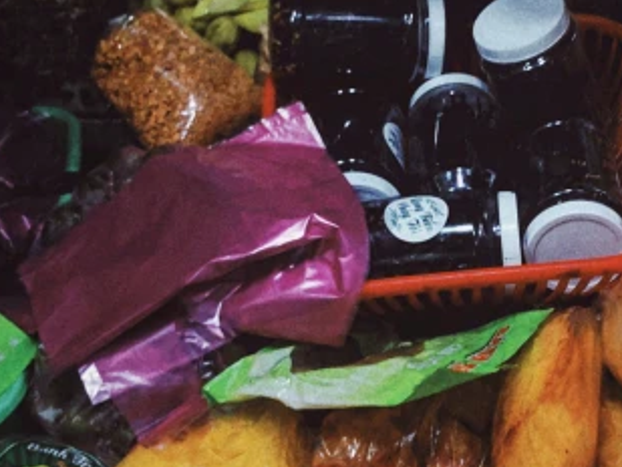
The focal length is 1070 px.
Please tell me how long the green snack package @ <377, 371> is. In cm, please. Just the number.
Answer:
22.0
